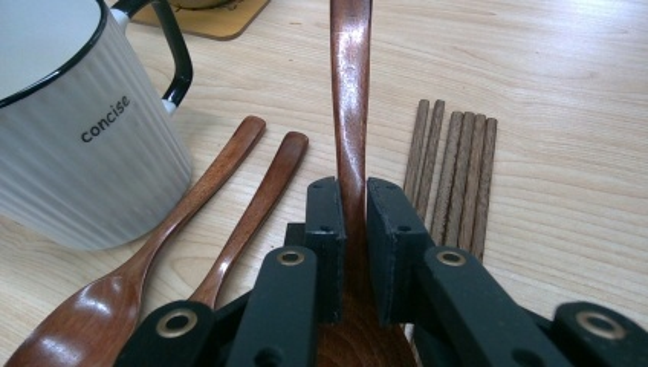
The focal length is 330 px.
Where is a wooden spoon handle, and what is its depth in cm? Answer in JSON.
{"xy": [248, 133], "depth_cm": 21.0}
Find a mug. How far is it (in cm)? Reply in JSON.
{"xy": [95, 159], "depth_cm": 13.0}
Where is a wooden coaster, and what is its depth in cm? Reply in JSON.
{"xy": [219, 23], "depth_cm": 28.7}
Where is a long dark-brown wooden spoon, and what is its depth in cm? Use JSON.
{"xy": [80, 338], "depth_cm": 14.2}
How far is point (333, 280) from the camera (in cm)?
7.7
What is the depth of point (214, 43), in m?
0.277
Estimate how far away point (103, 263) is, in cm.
17.4
